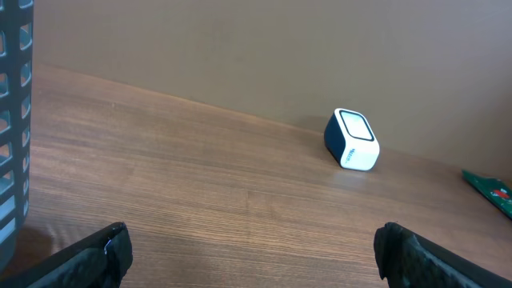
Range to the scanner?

524 millimeters

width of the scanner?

100 millimeters

